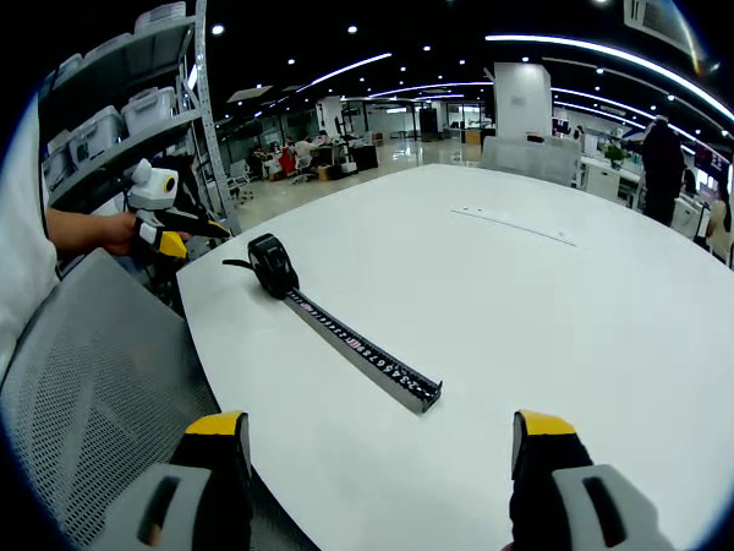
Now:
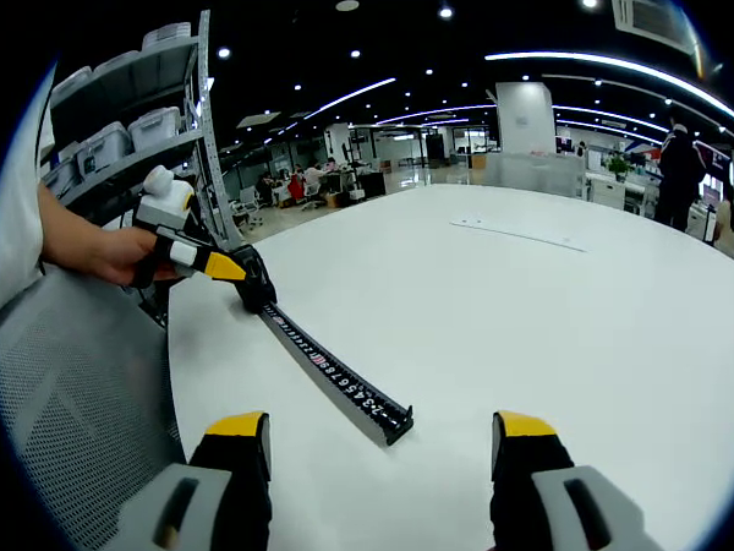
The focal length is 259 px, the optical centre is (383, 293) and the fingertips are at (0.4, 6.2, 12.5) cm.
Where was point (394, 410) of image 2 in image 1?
[427, 385]
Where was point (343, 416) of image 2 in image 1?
[383, 392]
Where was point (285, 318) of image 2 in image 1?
[313, 305]
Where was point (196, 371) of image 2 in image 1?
[227, 357]
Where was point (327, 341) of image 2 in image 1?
[355, 325]
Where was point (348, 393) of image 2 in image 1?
[386, 372]
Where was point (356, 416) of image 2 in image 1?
[396, 391]
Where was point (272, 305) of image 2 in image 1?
[295, 291]
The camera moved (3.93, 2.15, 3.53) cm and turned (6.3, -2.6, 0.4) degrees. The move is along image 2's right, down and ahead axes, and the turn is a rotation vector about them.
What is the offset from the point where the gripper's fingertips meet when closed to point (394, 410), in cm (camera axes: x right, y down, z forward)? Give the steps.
Match in image 1: (427, 385)
Lens distortion: small
Without the rotation = (427, 385) rotated by (-6.3, 2.6, -0.4) degrees = (442, 419)
Parallax in x = 442 − 394 = 48 px
Pixels from centre = 442 − 383 = 59 px
Depth = (focal length × move right − pixels from centre × move ahead) / parallax = (259 × 3.93 − 59 × 3.53) / 48 = (1017.87 − 208.27) / 48 = 809.6 / 48 = 16.9 cm
Right of the camera ≈ 0.8 cm
Down from the camera ≈ 8.2 cm
Offset = (right, down, depth) − fingertips = (0.8, 8.2, 16.9) − (0.4, 6.2, 12.5) = (0.4, 2.0, 4.4) cm
Would closing now pinch that exact spot? no
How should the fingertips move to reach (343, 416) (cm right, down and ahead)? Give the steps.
Match in image 1: (383, 392)
Lens distortion: small
Without the rotation = (383, 392) rotated by (-6.3, 2.6, -0.4) degrees = (396, 426)
Parallax in x = 396 − 343 = 53 px
Pixels from centre = 396 − 383 = 13 px
Depth = (focal length × move right − pixels from centre × move ahead) / parallax = (259 × 3.93 − 13 × 3.53) / 53 = (1017.87 − 45.89) / 53 = 971.98 / 53 = 18.3 cm
Right of the camera ≈ -3.1 cm
Down from the camera ≈ 9.5 cm
Offset = (right, down, depth) − fingertips = (-3.1, 9.5, 18.3) − (0.4, 6.2, 12.5) = (-3.5, 3.3, 5.8) cm
Would closing now pinch that exact spot? no
